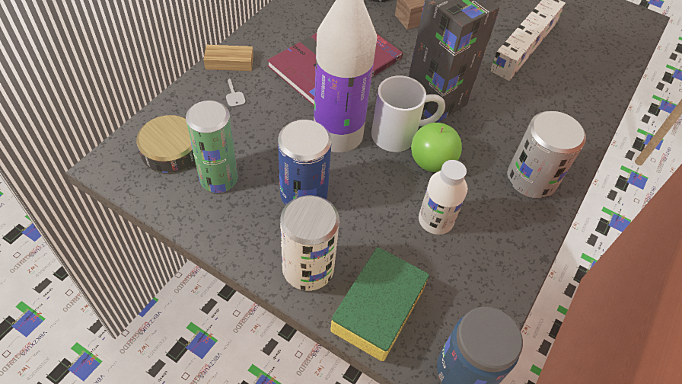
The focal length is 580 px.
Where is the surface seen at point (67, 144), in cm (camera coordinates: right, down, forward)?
(-50.5, -8.8, 107.8)

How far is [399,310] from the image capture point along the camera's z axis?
0.683m

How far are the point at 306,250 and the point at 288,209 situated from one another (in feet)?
0.166

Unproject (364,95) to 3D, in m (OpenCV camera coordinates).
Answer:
(0.031, -0.130, 0.787)

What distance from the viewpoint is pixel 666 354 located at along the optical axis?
31.39 inches

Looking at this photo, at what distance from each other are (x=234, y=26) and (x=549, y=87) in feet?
2.435

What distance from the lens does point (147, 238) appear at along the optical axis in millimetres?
1482

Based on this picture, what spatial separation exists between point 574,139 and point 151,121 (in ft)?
1.901

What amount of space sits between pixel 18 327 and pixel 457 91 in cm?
137.4

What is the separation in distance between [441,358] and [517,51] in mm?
539

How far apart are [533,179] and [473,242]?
0.404 ft

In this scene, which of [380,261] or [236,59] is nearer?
[380,261]

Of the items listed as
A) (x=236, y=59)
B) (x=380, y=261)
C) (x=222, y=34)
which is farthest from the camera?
(x=222, y=34)

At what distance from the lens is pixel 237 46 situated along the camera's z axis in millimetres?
955

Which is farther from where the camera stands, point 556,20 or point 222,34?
point 222,34

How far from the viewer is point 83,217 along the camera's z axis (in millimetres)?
1220

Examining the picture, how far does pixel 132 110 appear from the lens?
3.908 feet

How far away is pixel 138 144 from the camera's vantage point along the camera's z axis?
808 millimetres

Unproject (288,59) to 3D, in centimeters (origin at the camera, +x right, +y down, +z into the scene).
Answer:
(-8.7, -21.6, 95.5)

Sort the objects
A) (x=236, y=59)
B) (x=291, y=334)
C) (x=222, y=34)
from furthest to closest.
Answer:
1. (x=291, y=334)
2. (x=222, y=34)
3. (x=236, y=59)

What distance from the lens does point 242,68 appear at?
947mm

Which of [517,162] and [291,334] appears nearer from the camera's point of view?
[517,162]

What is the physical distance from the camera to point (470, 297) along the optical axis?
2.432 feet
